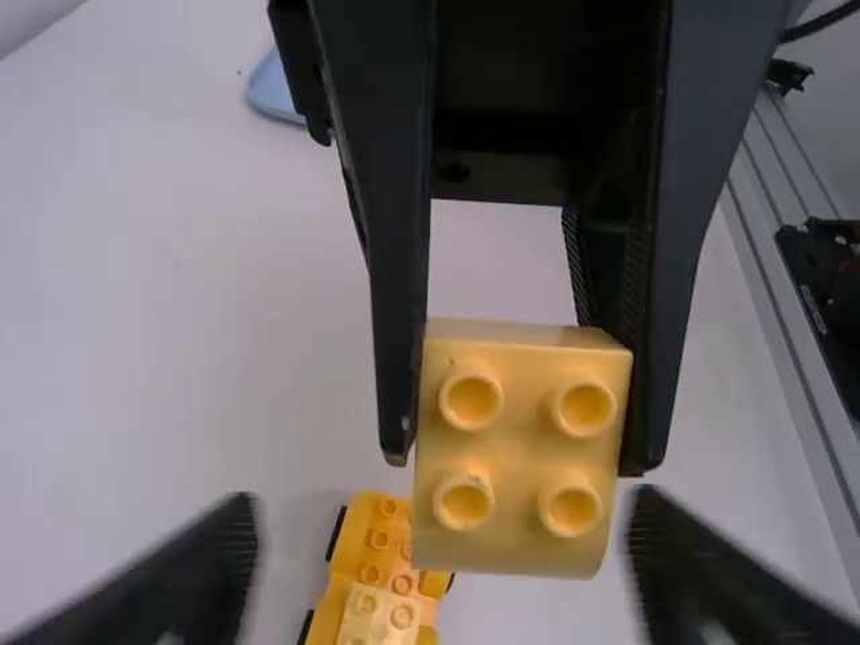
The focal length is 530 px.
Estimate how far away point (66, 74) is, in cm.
42.9
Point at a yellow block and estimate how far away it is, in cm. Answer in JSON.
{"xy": [524, 450], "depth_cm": 8.0}
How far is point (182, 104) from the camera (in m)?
0.44
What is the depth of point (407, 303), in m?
0.08
